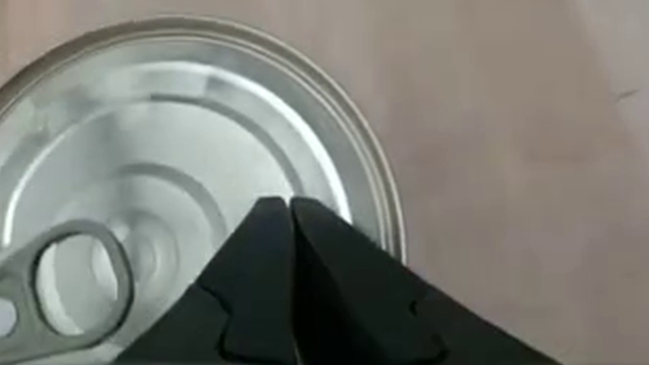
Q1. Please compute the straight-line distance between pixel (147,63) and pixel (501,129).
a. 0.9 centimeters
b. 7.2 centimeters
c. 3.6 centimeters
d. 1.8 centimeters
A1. b.

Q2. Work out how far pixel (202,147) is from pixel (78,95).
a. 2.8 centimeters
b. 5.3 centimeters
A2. a.

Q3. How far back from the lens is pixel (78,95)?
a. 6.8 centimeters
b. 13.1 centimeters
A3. b.

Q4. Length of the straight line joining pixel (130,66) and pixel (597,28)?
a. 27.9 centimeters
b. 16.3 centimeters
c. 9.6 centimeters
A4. c.

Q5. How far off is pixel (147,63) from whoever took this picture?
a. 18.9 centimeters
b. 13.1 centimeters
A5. b.

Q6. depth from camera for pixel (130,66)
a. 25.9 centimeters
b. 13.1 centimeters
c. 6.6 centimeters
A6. b.

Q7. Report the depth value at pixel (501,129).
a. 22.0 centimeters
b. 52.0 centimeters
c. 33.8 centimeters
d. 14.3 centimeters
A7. d.

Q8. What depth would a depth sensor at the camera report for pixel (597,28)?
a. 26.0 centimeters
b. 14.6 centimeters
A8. b.

